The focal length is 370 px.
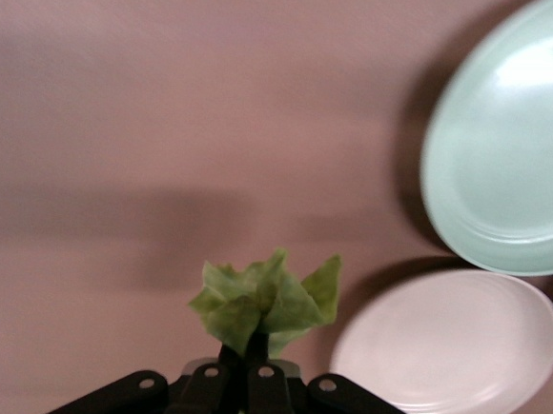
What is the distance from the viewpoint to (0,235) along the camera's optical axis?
10.95 inches

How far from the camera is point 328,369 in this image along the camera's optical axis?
1.139ft

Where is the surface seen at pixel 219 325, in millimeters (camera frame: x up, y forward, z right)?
(-45, 137, -21)

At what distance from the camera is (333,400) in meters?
0.102

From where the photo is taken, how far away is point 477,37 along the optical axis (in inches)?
9.48

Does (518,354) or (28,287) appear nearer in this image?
(28,287)

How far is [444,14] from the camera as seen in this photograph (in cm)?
23.5

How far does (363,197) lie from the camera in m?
0.280

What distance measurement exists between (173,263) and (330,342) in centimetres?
15.8

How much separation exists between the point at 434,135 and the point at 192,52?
0.167 meters

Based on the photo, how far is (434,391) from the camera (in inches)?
13.93

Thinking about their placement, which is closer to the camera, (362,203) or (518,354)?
(362,203)

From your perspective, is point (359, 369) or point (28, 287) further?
point (359, 369)

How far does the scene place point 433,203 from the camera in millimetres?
265

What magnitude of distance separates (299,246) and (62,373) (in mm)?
254

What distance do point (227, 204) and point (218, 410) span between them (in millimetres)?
188

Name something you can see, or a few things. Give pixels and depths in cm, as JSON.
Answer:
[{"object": "beige plate", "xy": [449, 348], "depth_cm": 33.3}, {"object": "green lettuce leaf", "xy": [268, 302], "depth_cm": 14.0}]

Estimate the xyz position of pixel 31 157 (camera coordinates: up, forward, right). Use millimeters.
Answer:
(35, 256, -172)
